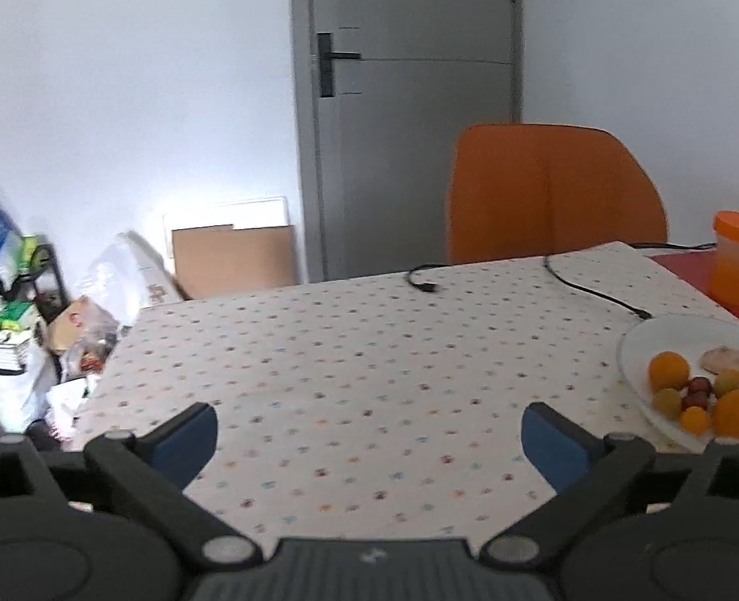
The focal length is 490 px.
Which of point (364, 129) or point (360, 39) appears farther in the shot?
point (364, 129)

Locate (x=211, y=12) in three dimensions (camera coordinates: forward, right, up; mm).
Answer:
(1406, -548, 988)

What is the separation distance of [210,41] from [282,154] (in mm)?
496

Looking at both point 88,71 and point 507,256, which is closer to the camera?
point 507,256

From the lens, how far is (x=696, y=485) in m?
0.07

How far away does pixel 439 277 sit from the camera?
61.1 centimetres

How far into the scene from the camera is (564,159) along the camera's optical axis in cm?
86.1

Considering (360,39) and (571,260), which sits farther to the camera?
(360,39)

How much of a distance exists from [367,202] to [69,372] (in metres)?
1.26

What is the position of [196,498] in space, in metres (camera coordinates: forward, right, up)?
(0.299, -0.118, -0.135)

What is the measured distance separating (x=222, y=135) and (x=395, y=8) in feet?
2.54

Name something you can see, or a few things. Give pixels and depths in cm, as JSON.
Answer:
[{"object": "desk", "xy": [352, 340], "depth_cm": 48.5}]

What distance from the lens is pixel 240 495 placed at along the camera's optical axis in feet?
0.99

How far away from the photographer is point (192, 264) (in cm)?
168.6

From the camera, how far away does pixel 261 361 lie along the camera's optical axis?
0.45 m

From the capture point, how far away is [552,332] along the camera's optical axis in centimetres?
47.6

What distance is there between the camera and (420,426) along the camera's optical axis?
365 millimetres

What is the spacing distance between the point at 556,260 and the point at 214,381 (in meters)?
0.48
